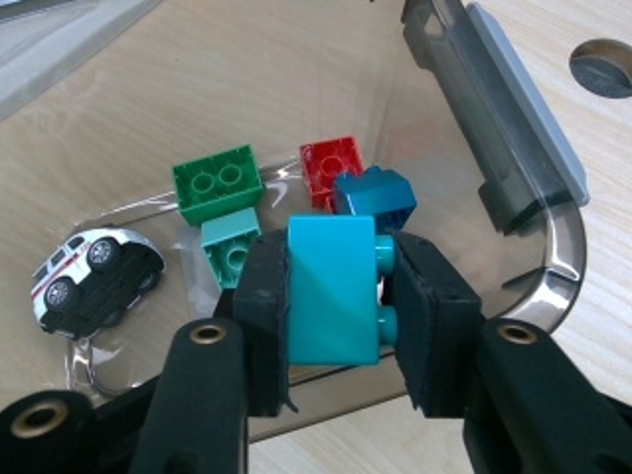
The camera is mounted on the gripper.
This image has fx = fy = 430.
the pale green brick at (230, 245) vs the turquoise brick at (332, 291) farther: The pale green brick.
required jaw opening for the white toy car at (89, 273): 2.5 inches.
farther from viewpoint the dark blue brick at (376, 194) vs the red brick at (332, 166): The red brick.
